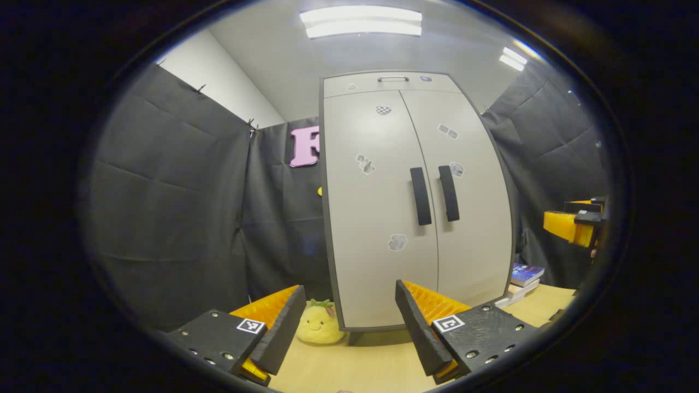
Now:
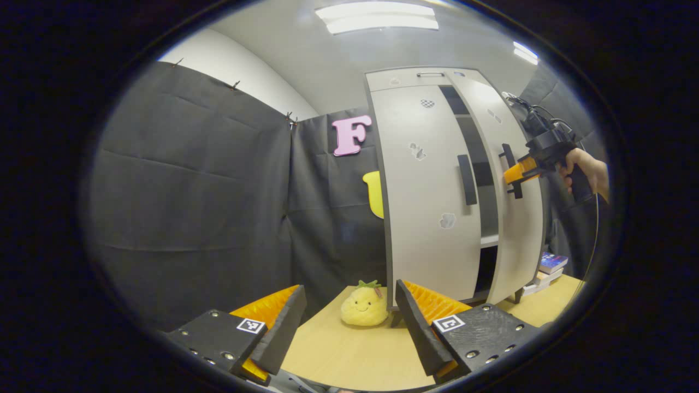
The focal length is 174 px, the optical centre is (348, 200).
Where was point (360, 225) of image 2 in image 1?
[314, 240]
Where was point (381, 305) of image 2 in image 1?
[335, 325]
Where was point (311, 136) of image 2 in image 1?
[269, 145]
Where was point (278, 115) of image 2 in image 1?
[239, 122]
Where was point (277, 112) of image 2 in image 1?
[238, 119]
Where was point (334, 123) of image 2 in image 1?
[293, 132]
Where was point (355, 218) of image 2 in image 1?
[309, 232]
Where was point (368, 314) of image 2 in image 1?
[322, 333]
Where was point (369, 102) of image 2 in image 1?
[321, 109]
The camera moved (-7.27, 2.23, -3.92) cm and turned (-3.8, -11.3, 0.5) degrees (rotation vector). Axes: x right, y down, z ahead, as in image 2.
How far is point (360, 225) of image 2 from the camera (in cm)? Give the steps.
Same point in image 1: (314, 240)
Lens distortion: too large to triangulate
Estimated depth ≈ 109.0 cm
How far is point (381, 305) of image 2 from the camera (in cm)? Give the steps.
Same point in image 1: (335, 325)
Lens distortion: too large to triangulate
Estimated depth ≈ 56.2 cm
